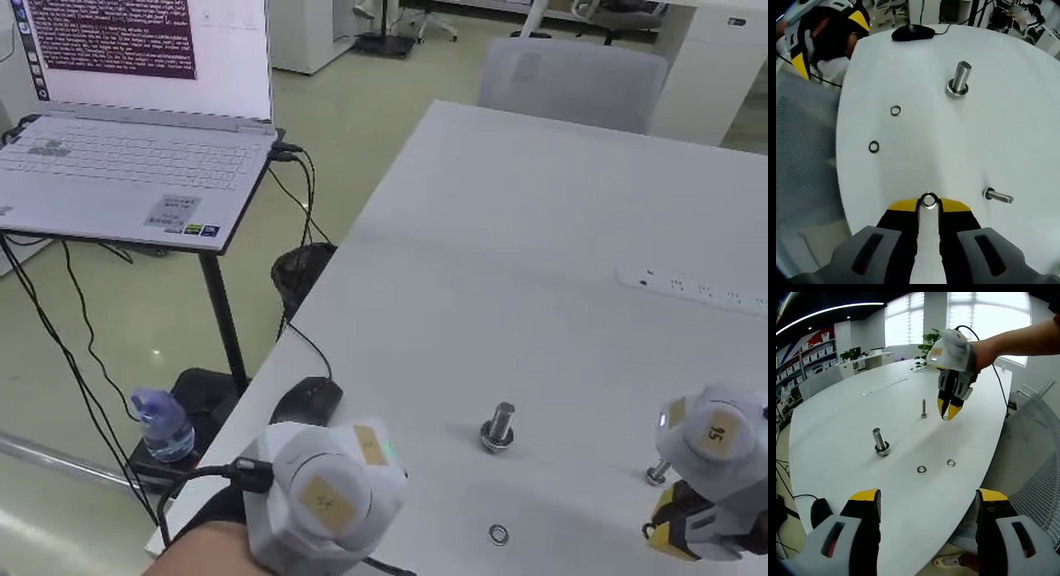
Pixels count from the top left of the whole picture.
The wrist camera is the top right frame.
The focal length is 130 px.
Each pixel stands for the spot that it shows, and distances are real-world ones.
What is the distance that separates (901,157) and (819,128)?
0.564 ft

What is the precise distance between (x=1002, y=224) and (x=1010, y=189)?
0.063 meters

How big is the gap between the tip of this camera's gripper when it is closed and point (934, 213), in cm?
4.9

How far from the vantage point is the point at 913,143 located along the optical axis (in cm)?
18.0

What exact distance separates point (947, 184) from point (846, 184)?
159 millimetres

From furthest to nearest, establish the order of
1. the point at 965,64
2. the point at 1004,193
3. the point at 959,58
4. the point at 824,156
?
1. the point at 959,58
2. the point at 824,156
3. the point at 1004,193
4. the point at 965,64

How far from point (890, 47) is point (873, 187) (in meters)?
0.305

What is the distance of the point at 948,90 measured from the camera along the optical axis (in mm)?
181

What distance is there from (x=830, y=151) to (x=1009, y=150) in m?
0.316

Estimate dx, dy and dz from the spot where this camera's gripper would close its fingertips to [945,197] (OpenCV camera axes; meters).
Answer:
(0.027, 0.012, 0.036)

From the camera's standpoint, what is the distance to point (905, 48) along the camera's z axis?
233mm

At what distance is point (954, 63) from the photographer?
21.1 centimetres

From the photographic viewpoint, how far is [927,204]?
122 millimetres

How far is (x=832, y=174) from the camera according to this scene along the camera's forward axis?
18.7 centimetres

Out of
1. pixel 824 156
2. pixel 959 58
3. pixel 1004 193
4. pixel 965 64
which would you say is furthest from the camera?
pixel 959 58

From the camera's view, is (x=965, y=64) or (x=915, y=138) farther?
(x=915, y=138)

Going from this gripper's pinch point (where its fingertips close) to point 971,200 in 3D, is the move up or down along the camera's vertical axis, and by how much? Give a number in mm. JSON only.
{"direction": "down", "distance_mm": 19}

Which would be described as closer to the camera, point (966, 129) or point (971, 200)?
point (971, 200)

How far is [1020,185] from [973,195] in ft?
0.306

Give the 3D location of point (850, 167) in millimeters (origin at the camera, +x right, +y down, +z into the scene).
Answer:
(-109, 40, 180)

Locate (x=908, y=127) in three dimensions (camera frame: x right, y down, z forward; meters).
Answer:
(-0.015, -0.022, 0.186)

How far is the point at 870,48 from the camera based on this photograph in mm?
247

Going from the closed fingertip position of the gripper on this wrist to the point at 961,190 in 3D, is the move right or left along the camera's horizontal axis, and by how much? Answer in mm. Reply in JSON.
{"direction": "right", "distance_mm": 50}

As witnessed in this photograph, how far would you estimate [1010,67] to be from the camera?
0.206 m

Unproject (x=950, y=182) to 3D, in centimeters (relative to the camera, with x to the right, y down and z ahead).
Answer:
(4.5, 5.5, 16.4)

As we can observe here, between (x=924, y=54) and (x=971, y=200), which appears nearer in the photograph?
(x=971, y=200)

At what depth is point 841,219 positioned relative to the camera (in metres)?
0.168
